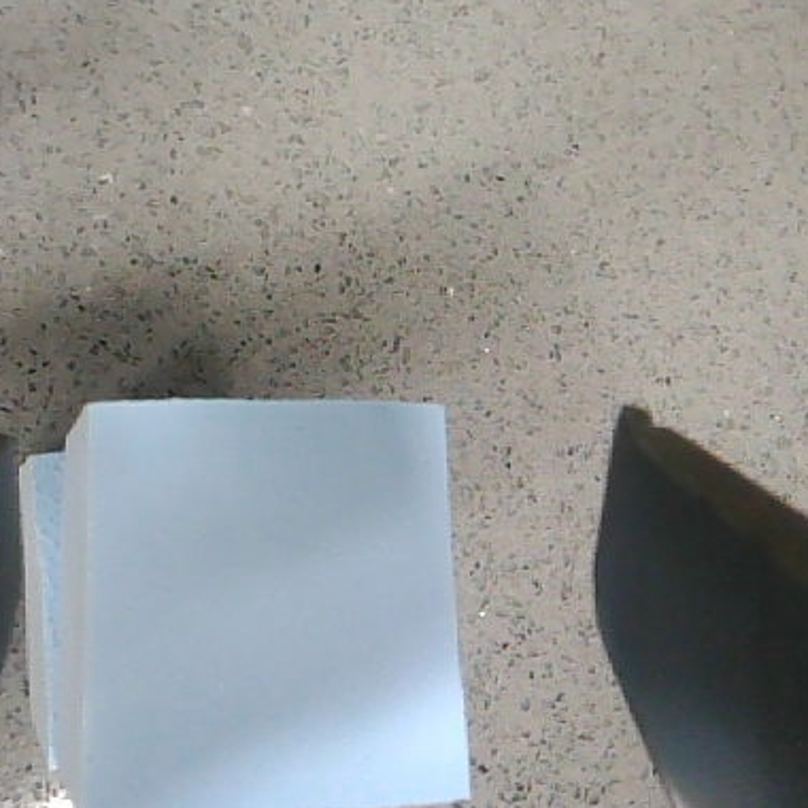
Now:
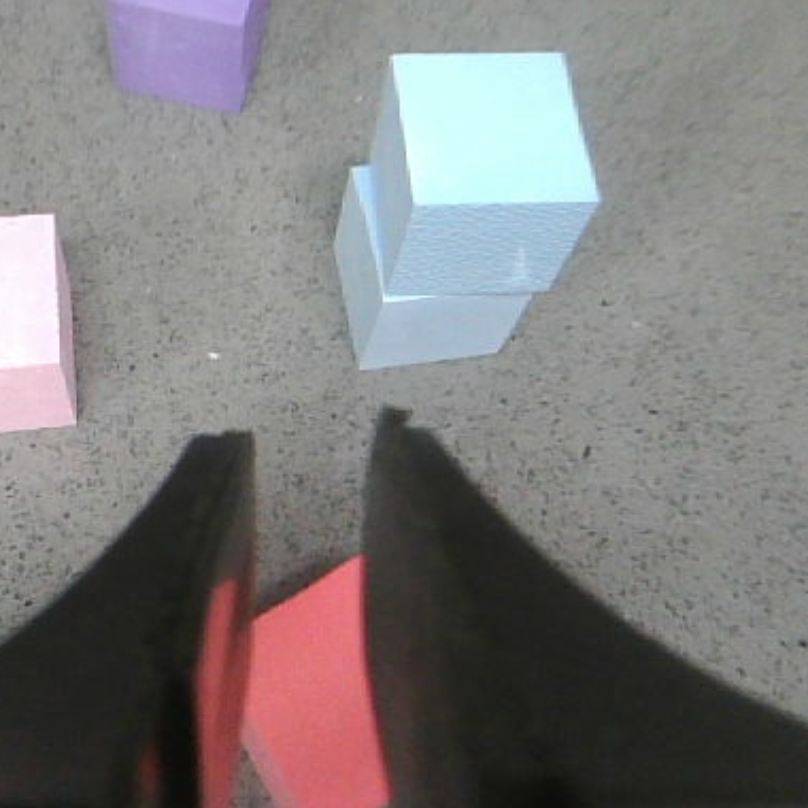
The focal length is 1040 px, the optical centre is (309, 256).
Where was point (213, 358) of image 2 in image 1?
out of view
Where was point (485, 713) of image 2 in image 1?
on the gripper
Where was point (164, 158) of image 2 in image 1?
out of view
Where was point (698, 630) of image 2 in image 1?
out of view
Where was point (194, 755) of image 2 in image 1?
on the gripper
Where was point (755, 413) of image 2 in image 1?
[620, 769]
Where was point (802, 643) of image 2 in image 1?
out of view
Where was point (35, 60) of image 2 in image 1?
out of view
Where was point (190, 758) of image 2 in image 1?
on the gripper
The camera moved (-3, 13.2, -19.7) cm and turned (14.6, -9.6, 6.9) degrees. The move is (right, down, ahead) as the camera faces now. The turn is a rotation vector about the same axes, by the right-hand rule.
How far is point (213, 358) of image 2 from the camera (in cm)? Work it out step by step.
Match in image 1: out of view, so can't triangulate
Estimated depth: about 41.9 cm
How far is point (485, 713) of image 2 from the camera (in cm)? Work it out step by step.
Match in image 1: it moves with the camera, so can't triangulate
Estimated depth: about 7.1 cm
